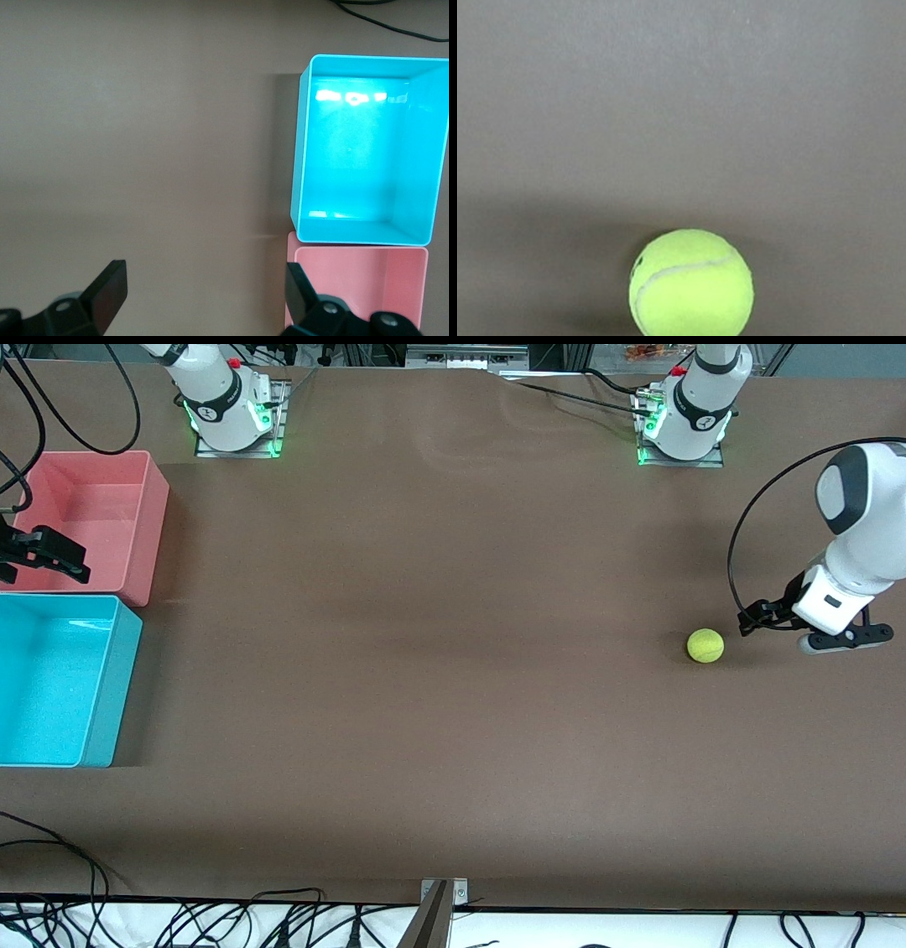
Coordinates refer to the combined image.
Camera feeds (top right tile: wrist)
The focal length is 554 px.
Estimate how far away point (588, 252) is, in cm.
32.0
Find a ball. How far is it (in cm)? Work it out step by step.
Location: (691, 292)
Edges: (628, 293), (754, 293)
Size in the image = 754 - 628 = 126 px
True size ≈ 6.1 cm
Depth = focal length · true size / size in the image = 554 · 6.1 / 126 = 26.8 cm
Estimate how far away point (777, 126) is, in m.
0.31
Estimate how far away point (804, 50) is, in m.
0.31
